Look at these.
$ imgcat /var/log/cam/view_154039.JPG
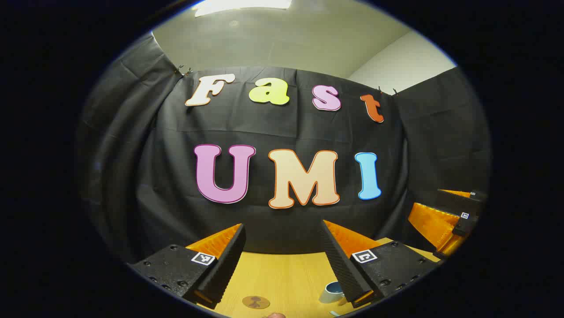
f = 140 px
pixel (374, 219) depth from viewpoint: 0.589 m.
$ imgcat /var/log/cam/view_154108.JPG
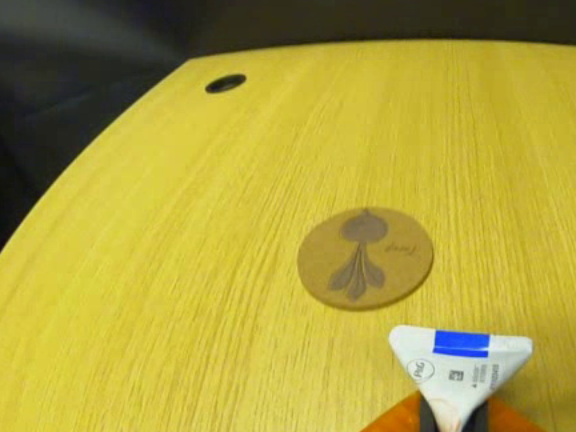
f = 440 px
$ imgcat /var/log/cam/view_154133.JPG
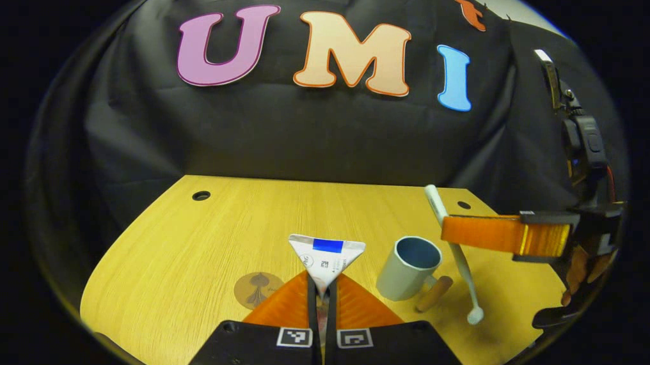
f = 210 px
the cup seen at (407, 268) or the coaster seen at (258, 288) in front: The cup.
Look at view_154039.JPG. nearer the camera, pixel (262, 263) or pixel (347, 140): Pixel (262, 263).
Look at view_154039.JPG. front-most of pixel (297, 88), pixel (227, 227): Pixel (227, 227).
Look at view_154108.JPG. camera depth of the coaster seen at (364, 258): 0.252 m.
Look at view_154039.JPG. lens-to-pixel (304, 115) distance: 0.705 m.
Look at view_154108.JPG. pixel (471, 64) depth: 0.444 m.
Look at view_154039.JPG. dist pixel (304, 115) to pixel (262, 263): 0.866 m.
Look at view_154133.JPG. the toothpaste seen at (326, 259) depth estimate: 0.130 m.
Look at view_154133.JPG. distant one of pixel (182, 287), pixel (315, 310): Pixel (182, 287).
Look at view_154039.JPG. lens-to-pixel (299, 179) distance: 0.610 m.
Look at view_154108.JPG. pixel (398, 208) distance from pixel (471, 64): 0.290 m.
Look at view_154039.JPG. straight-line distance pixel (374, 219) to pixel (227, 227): 0.771 m.
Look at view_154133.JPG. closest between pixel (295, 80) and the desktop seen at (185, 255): The desktop seen at (185, 255).
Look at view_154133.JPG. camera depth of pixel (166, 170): 0.546 m.
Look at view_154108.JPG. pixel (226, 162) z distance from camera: 0.389 m.
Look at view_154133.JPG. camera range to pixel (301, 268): 0.329 m.
